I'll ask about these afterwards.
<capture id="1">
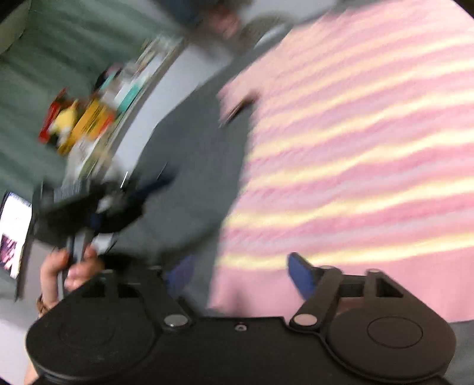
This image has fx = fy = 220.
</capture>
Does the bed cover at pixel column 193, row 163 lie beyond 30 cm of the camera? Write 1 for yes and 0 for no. 1
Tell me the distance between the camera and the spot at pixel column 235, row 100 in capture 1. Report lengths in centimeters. 49.1 cm
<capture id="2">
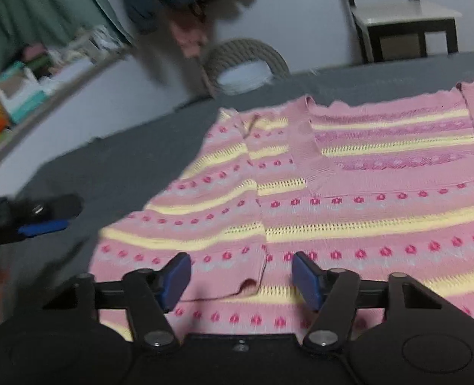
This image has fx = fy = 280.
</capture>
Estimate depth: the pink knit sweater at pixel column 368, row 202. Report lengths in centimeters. 18.9 cm
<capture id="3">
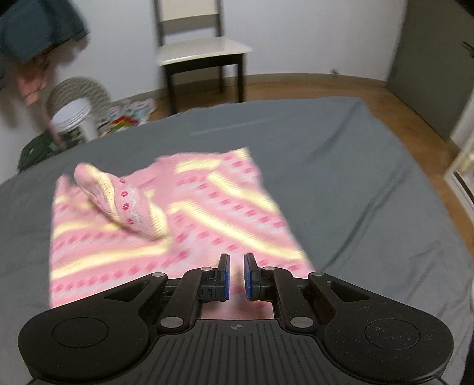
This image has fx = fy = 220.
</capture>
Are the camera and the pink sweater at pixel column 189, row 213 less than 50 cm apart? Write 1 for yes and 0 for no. 1
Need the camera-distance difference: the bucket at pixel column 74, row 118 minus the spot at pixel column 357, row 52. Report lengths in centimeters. -48.8 cm
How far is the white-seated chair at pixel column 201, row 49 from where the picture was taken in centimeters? 87.7 cm
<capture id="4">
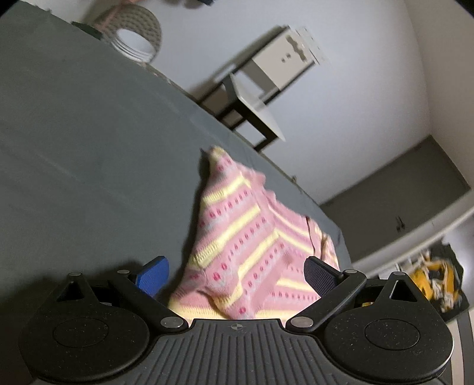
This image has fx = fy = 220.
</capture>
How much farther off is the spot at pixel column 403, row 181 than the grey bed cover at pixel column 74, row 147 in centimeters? 185.5 cm
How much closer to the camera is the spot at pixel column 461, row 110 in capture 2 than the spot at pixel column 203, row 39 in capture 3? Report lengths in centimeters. 82.6 cm
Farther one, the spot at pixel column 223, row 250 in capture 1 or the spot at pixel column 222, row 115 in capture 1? the spot at pixel column 222, row 115 in capture 1
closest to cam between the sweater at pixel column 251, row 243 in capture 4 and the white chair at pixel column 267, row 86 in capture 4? the sweater
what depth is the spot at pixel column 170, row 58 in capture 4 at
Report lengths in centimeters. 114.8 cm
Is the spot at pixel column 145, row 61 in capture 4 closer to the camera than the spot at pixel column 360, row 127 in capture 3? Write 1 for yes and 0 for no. 0
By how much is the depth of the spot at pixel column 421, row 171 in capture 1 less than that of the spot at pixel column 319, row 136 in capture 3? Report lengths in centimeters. 20.4 cm
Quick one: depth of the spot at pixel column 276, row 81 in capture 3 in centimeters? 147.6 cm
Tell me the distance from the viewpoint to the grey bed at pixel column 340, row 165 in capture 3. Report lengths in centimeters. 32.3 cm
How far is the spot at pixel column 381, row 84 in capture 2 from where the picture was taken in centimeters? 30.4 cm
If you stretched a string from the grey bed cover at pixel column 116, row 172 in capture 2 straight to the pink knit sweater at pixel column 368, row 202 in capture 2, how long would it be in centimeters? 36.7 cm
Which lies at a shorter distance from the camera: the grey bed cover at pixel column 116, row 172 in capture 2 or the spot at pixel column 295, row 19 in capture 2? the grey bed cover at pixel column 116, row 172 in capture 2
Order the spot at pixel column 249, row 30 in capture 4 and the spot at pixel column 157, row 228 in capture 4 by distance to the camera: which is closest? the spot at pixel column 157, row 228 in capture 4
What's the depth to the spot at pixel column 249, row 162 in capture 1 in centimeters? 34.9 cm
